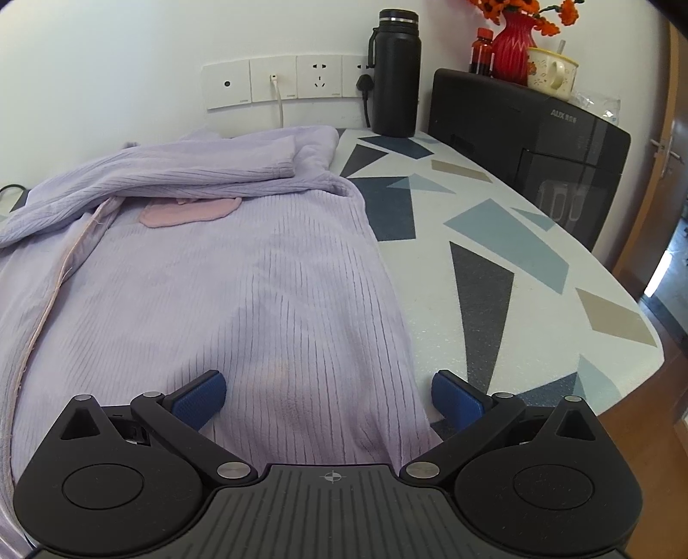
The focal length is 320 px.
In terms of distance to the camera, between point x=260, y=185 and point x=56, y=340 the larger belongs to point x=260, y=185.
In terms of distance to the camera, between point x=278, y=283 and point x=211, y=233 the larger belongs to point x=211, y=233.
In terms of distance to the camera, between point x=140, y=238 and point x=560, y=386 the larger belongs to point x=140, y=238.
Point x=535, y=115 sits 312 mm from the camera.
